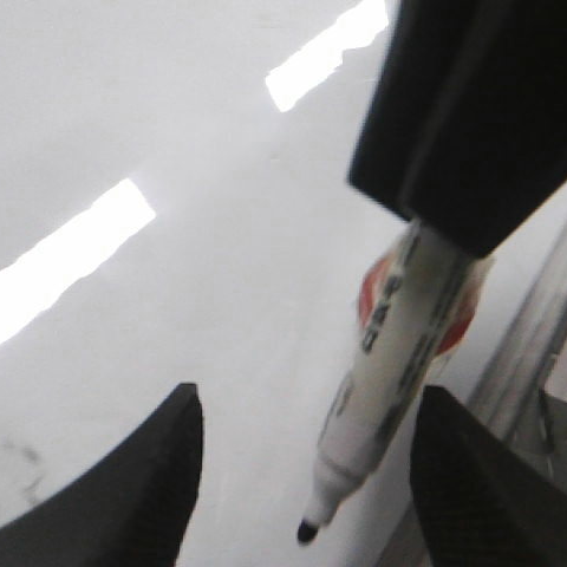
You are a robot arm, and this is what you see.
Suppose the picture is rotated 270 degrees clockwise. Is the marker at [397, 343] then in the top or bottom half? Top.
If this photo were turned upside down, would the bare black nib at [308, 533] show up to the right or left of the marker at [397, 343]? Right.
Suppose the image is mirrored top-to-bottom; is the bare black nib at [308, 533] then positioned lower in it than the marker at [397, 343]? No.
